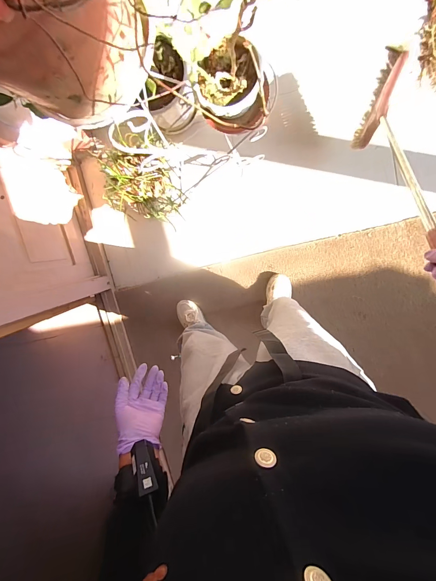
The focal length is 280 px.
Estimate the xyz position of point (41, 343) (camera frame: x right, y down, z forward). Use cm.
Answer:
(-106.4, 31.8, 169.3)

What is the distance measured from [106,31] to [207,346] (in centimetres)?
64.2

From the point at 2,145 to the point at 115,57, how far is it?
893 millimetres

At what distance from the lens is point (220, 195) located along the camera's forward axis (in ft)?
4.175

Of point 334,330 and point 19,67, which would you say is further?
point 334,330

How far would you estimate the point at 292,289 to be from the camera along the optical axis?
127.3 centimetres

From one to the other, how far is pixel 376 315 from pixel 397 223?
403mm

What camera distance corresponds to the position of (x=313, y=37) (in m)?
1.181

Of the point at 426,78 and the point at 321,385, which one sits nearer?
the point at 321,385

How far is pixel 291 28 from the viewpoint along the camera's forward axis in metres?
1.170

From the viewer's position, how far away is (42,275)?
1110mm

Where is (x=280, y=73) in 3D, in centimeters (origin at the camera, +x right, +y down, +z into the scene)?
(27.8, -95.9, 123.8)

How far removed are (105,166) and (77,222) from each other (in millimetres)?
459

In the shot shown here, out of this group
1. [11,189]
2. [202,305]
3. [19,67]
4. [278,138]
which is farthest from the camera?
[202,305]

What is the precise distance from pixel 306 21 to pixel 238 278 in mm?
1102

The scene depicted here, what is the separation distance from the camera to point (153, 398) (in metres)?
0.557

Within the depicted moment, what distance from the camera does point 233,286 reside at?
132.3cm

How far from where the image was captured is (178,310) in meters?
1.308

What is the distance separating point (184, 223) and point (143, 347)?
0.674m

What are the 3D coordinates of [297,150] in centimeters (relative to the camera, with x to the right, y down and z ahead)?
(34.7, -61.2, 122.1)

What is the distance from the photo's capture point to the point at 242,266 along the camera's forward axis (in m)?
1.288

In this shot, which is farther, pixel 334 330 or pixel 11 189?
pixel 334 330

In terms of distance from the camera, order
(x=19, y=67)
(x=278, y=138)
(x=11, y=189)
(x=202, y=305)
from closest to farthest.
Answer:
(x=19, y=67), (x=11, y=189), (x=278, y=138), (x=202, y=305)
